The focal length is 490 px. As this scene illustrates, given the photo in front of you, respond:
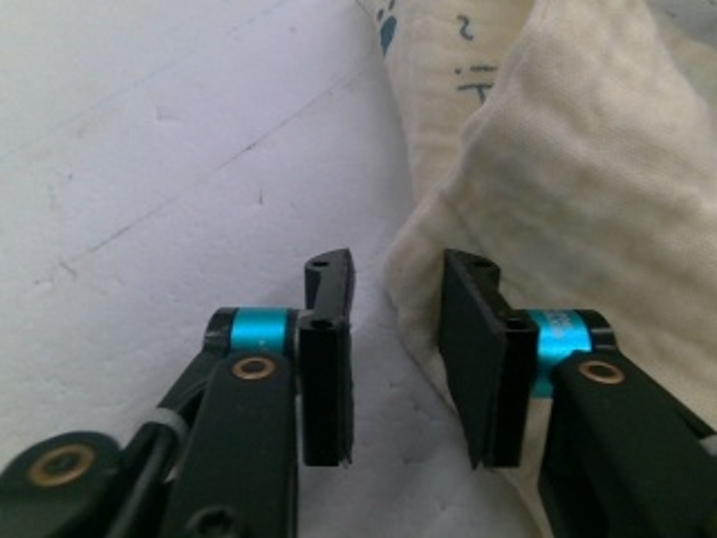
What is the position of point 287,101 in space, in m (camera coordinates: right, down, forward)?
(-0.021, -0.049, 0.141)

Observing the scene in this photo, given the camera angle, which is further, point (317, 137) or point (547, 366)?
point (317, 137)

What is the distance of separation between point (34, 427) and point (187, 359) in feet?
0.100

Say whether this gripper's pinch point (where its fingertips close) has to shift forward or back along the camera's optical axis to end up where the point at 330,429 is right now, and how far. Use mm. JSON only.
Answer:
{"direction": "back", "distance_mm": 39}

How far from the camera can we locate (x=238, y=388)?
64 millimetres

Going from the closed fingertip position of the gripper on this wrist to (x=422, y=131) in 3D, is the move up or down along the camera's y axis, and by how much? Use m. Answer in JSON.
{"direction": "up", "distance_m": 0.043}

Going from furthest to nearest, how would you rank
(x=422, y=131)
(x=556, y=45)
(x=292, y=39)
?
(x=292, y=39) > (x=422, y=131) > (x=556, y=45)

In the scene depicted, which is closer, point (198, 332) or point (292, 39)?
point (198, 332)

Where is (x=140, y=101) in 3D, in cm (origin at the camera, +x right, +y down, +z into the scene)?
(-6.0, -4.6, 13.2)

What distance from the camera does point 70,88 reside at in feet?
0.426

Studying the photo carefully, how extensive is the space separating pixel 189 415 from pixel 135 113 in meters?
0.096

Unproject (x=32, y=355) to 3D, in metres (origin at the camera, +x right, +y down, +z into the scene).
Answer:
(-0.068, 0.018, 0.099)

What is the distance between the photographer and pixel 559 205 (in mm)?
102

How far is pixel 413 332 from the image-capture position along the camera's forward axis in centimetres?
10.2

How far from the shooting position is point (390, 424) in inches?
4.16

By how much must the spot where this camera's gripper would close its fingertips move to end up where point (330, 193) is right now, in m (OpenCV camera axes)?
(-0.015, -0.027, 0.016)

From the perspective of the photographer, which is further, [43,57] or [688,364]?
[43,57]

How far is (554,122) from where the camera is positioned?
0.323 ft

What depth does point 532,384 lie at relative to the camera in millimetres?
76

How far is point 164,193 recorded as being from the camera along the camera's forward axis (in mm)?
121

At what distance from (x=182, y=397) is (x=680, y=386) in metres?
0.099

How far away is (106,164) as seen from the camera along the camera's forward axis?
12.2cm

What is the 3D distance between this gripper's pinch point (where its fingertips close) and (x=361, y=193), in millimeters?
34

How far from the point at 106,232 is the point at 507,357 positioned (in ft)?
0.308

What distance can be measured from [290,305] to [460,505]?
0.056 meters

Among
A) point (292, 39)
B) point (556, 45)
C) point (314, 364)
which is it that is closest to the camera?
point (314, 364)

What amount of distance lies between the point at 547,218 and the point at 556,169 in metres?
0.011
